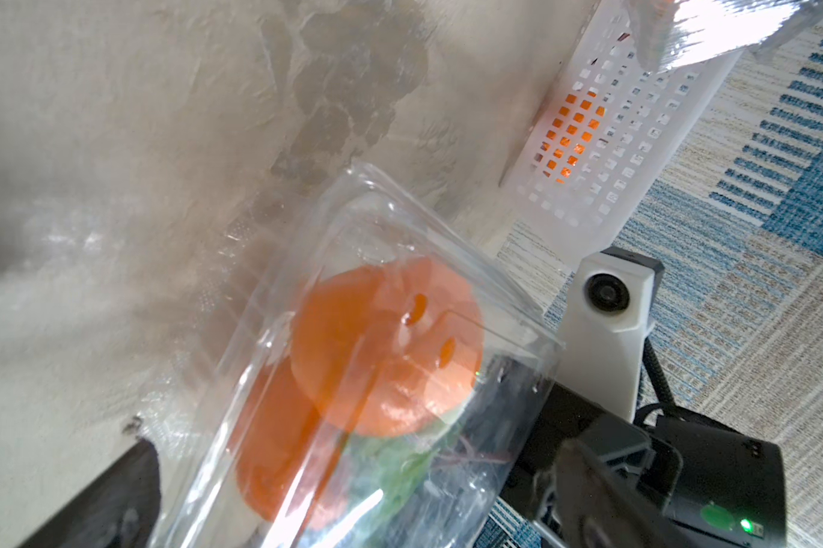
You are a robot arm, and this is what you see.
Would the hand remain short of the white perforated basket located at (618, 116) following a 26 in forward move along its axis? Return JSON.
Answer: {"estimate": false}
What would it take, sideways and vertically, for the arm to point at the white perforated basket in inches? Return JSON. Use signs: + is right and up.
Answer: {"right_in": 8.1, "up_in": 0.7}
